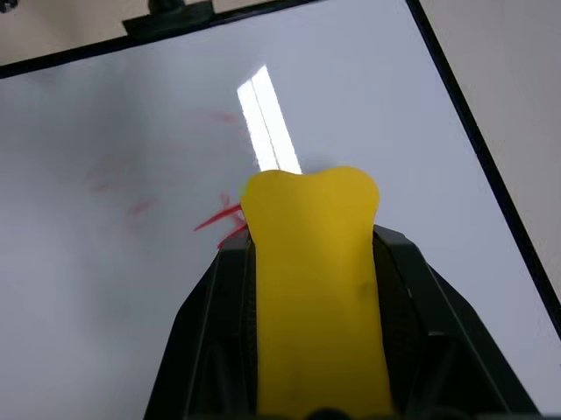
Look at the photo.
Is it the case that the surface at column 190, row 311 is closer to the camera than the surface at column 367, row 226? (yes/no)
Yes.
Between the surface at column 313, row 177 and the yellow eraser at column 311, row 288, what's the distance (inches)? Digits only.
1.2
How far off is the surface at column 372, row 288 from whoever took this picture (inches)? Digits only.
3.2
